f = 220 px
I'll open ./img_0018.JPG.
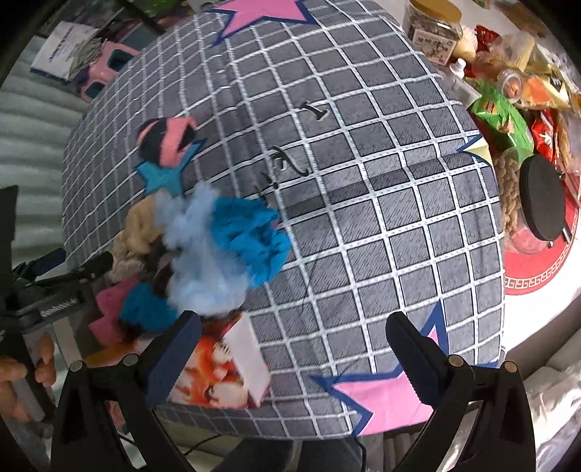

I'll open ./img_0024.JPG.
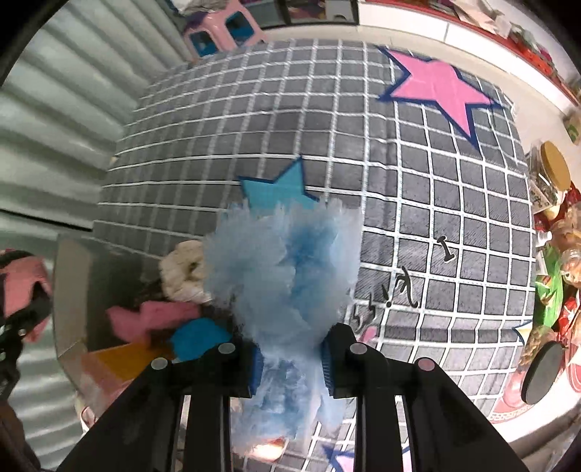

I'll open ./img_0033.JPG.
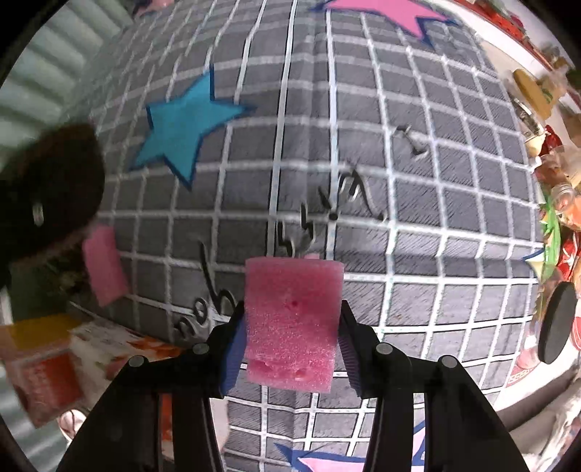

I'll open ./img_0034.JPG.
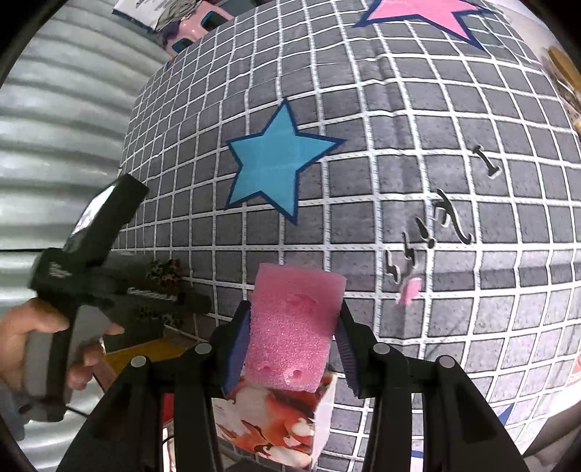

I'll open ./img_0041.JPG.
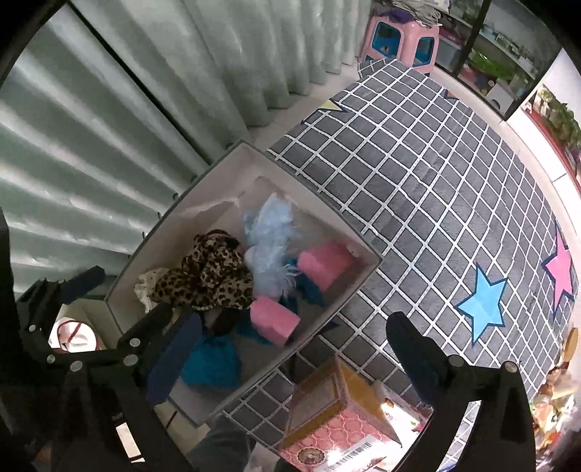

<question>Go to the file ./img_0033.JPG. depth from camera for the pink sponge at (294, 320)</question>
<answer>Approx. 0.100 m.</answer>
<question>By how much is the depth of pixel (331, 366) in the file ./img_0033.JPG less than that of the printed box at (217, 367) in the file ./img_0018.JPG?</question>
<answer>0.079 m.</answer>
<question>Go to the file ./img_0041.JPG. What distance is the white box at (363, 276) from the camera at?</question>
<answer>Approx. 0.204 m.</answer>
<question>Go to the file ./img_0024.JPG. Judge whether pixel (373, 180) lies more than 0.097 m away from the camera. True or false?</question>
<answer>True.</answer>
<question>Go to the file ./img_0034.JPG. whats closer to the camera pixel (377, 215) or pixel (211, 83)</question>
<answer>Pixel (377, 215).</answer>
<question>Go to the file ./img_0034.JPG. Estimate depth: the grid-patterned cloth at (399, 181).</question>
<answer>Approx. 0.160 m.</answer>
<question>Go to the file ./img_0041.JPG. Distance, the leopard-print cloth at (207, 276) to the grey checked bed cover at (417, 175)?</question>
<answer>Approx. 0.334 m.</answer>
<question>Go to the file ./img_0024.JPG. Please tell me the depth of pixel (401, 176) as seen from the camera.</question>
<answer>Approx. 0.232 m.</answer>
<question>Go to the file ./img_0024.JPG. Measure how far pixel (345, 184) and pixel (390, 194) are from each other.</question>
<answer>Approx. 0.054 m.</answer>
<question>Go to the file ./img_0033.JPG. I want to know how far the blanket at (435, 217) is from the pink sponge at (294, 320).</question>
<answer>Approx. 0.129 m.</answer>
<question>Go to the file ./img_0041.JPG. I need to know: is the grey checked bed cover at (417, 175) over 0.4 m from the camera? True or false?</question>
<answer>False.</answer>
